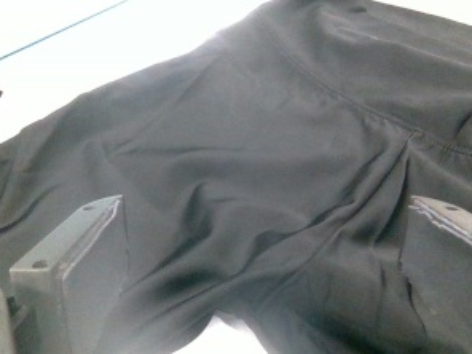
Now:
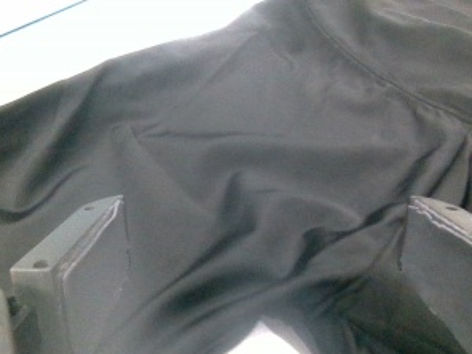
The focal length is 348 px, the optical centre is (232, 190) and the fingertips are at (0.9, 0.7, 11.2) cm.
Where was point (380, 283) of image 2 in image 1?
[314, 275]
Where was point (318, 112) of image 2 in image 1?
[275, 125]
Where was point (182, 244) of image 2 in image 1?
[147, 250]
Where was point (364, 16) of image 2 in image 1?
[319, 36]
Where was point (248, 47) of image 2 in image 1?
[212, 69]
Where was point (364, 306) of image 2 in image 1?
[301, 296]
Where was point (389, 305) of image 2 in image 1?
[322, 294]
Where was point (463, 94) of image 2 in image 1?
[405, 104]
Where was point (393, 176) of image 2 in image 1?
[340, 181]
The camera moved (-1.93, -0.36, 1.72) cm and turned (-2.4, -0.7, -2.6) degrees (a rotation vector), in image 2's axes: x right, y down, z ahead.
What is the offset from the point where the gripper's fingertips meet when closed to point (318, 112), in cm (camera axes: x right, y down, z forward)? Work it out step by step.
Same point in image 1: (275, 125)
Lens distortion: small
With the camera's turn undone = (275, 125) rotated by (2.4, 0.7, 2.6) degrees = (283, 112)
Parallax in x = 283 - 318 = -35 px
Pixels from centre = 283 - 232 = 51 px
Depth = (focal length · move right - pixels from centre · move ahead) / parallax = (348 · (-1.93) - 51 · 1.72) / (-35) = (-671.64 - 87.72) / (-35) = -759.36 / (-35) = 21.7 cm
Right of the camera = (x - centre x) · depth / focal length = (318 - 232) · 21.7 / 348 = 5.4 cm
Down from the camera = (y - centre y) · depth / focal length = (112 - 190) · 21.7 / 348 = -4.9 cm
From the fingertips = (right, down, depth) - fingertips = (5.4, -4.9, 21.7) - (0.9, 0.7, 11.2) = (4.5, -5.6, 10.5) cm
Between the fingers? no
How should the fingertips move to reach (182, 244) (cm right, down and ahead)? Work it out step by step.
Same point in image 1: (147, 250)
Lens distortion: small
With the camera's turn undone = (147, 250) rotated by (2.4, 0.7, 2.6) degrees = (150, 231)
Parallax in x = 150 - 182 = -32 px
Pixels from centre = 150 - 232 = -82 px
Depth = (focal length · move right - pixels from centre · move ahead) / parallax = (348 · (-1.93) - (-82) · 1.72) / (-32) = (-671.64 - (-141.04)) / (-32) = -530.6 / (-32) = 16.6 cm
Right of the camera = (x - centre x) · depth / focal length = (182 - 232) · 16.6 / 348 = -2.4 cm
Down from the camera = (y - centre y) · depth / focal length = (244 - 190) · 16.6 / 348 = 2.6 cm
From the fingertips = (right, down, depth) - fingertips = (-2.4, 2.6, 16.6) - (0.9, 0.7, 11.2) = (-3.3, 1.9, 5.4) cm
Between the fingers? no
